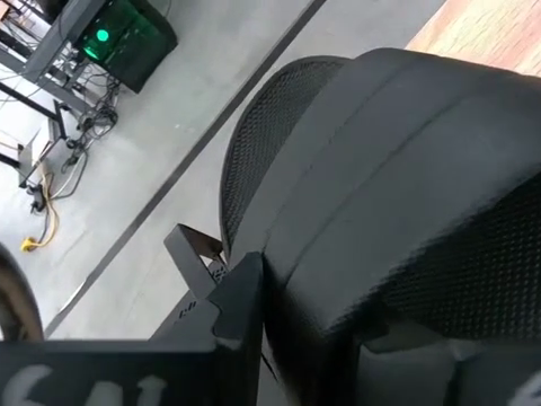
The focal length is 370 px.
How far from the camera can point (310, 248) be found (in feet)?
0.287

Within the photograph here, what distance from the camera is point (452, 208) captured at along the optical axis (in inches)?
2.72

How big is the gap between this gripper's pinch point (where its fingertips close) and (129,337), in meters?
1.756

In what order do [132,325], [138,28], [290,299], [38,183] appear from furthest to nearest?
[38,183], [138,28], [132,325], [290,299]

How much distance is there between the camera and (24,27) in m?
2.450

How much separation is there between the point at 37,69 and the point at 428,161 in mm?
2733

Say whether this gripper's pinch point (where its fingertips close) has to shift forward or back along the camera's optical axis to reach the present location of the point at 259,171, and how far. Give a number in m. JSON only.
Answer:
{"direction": "forward", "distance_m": 0.026}

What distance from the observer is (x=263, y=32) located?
188.5cm

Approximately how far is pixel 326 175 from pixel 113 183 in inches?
90.39

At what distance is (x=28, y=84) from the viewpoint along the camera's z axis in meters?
2.526

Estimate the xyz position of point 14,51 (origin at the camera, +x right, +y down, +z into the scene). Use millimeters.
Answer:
(-1694, -1003, 2291)

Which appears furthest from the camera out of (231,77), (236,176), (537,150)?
(231,77)

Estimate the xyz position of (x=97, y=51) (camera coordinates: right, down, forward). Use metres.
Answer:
(-1.059, -0.928, 2.163)

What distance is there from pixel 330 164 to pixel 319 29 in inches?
69.01

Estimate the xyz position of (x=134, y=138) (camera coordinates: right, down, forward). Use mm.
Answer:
(-843, -401, 2214)

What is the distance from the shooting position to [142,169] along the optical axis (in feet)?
6.700

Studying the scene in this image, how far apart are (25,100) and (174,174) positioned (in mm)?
1432

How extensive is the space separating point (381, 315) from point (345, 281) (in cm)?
1.1

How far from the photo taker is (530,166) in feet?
0.208

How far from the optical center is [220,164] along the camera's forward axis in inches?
67.04

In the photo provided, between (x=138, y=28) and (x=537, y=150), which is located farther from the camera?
(x=138, y=28)

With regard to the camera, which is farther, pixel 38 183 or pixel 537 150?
pixel 38 183

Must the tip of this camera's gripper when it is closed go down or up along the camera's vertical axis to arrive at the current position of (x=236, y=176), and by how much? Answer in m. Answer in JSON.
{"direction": "up", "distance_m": 0.030}

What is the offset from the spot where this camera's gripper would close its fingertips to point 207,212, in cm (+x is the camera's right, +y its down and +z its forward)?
(-28.6, 2.3, 152.0)

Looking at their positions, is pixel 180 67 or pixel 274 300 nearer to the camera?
pixel 274 300

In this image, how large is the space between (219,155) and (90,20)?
1.220 meters

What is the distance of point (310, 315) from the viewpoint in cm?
7.9
